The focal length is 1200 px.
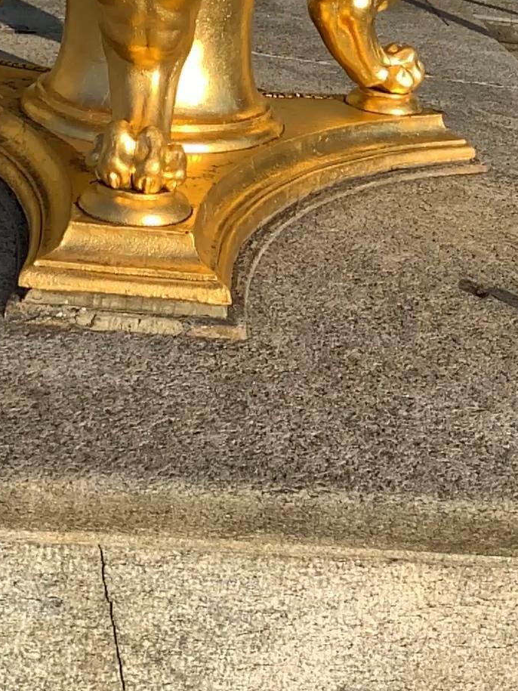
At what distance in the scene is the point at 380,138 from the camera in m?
1.60

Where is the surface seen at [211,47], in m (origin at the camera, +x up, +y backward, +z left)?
(0.34, -1.39, 0.05)

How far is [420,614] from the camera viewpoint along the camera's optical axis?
1114mm

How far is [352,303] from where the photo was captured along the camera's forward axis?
47.9 inches

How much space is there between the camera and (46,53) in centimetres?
167

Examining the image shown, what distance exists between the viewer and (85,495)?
2.96ft

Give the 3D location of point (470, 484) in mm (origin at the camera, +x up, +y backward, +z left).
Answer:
(-109, -933, -166)

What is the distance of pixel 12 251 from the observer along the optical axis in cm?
124

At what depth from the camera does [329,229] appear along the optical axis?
1.39 meters

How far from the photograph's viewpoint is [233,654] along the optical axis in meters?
1.13

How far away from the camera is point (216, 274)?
3.80ft

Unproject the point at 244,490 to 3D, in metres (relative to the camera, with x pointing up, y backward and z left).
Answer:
(-0.11, -0.91, 0.01)
